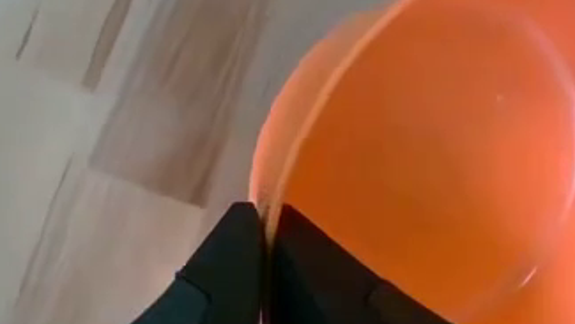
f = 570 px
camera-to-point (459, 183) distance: 0.145 m.
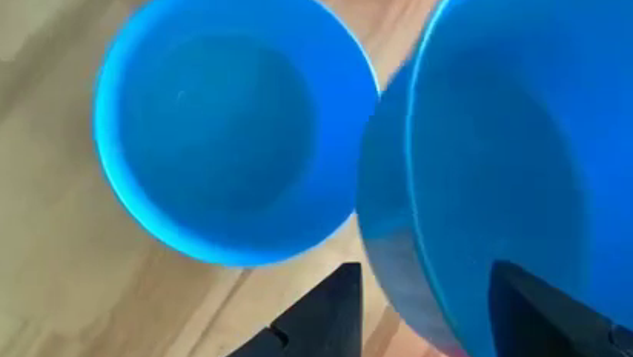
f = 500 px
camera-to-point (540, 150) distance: 0.166 m.
